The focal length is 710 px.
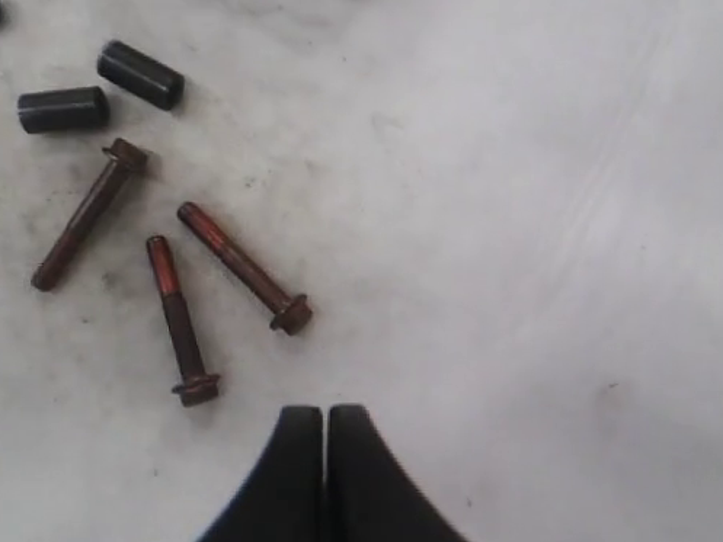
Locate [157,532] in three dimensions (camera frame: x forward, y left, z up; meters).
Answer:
(0.297, 0.085, -0.109)

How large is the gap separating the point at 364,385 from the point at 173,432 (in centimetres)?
8.3

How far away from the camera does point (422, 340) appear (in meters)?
0.303

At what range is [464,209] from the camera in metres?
0.308

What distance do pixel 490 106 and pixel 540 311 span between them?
91mm

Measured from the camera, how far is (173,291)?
29.7 centimetres

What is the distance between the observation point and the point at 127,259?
0.307 metres

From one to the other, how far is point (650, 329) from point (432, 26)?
0.159 meters

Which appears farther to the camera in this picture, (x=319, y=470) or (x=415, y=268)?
(x=415, y=268)

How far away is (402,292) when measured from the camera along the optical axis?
12.01 inches

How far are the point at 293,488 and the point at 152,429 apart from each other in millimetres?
232

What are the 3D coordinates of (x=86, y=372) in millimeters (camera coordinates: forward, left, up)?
(303, 118, -44)

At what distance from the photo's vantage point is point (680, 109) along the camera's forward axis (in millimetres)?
311

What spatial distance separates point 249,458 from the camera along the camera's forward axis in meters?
0.300

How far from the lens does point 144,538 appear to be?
0.975 ft

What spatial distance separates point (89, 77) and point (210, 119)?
58mm

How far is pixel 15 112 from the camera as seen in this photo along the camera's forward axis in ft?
1.024

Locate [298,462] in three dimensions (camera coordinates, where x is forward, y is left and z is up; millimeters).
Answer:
(94, 8, -25)

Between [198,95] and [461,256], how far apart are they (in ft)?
0.447

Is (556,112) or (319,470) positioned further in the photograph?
(556,112)
